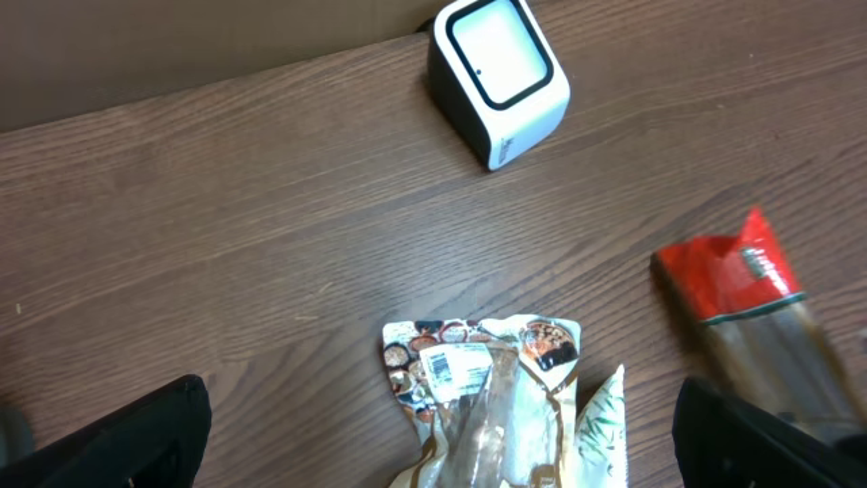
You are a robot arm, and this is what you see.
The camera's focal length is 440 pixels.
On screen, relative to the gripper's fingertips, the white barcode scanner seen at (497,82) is higher.
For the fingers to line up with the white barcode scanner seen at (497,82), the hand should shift 2 in to the right.
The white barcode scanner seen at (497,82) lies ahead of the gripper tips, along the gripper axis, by 12 in.
